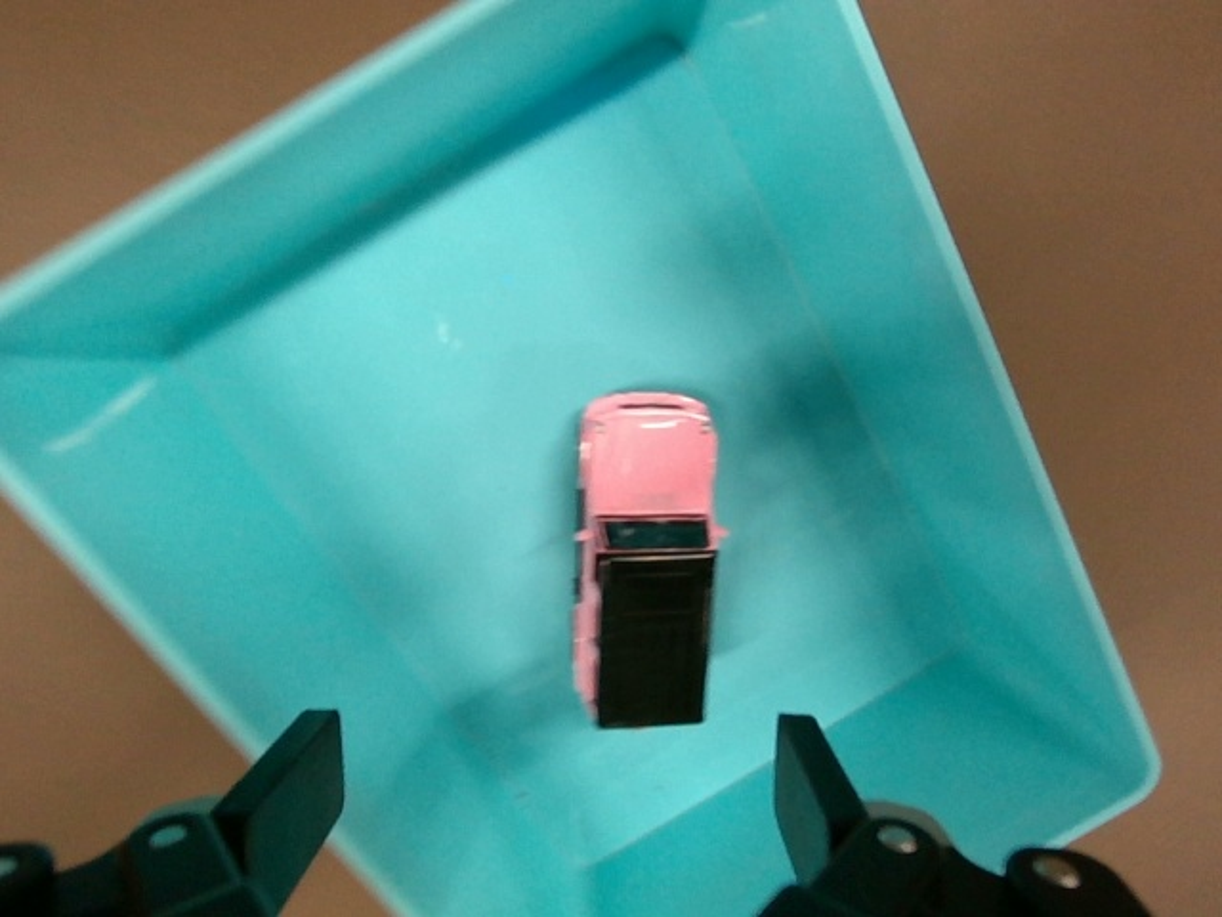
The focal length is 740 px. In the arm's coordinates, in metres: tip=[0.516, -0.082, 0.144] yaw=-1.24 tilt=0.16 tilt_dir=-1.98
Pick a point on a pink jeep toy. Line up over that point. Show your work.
Pink jeep toy: at (646, 535)
Spot straight below the gripper: (543, 528)
Offset right in the picture: about 0.036 m
Offset up in the picture: about 0.008 m
Picture right, in the arm's axes = (cos(yaw), sin(yaw)) = (cos(-1.24), sin(-1.24)) = (0.325, -0.946)
Picture up, in the arm's axes = (-sin(yaw), cos(yaw)) = (0.946, 0.325)
Move = offset right * picture right + offset up * picture up = 0.036 * (0.325, -0.946) + 0.008 * (0.946, 0.325) = (0.019, -0.031) m
Target = tip + move = (0.516, -0.082) + (0.019, -0.031) = (0.535, -0.113) m
Distance to move = sqrt(0.019^2 + (-0.031)^2) = 0.036 m
Lined up before the move (within 0.02 m)? 0.036 >= 0.02, so no
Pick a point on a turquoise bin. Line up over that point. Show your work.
Turquoise bin: at (294, 390)
Spot straight below the gripper: (543, 528)
Offset right in the picture: about -0.091 m
Offset up in the picture: about 0.060 m
Picture right, in the arm's axes = (cos(yaw), sin(yaw)) = (cos(-1.24), sin(-1.24)) = (0.325, -0.946)
Picture up, in the arm's axes = (-sin(yaw), cos(yaw)) = (0.946, 0.325)
Move = offset right * picture right + offset up * picture up = -0.091 * (0.325, -0.946) + 0.060 * (0.946, 0.325) = (0.027, 0.106) m
Target = tip + move = (0.516, -0.082) + (0.027, 0.106) = (0.543, 0.024) m
Distance to move = sqrt(0.027^2 + 0.106^2) = 0.109 m
Lined up before the move (within 0.02 m)? 0.109 >= 0.02, so no
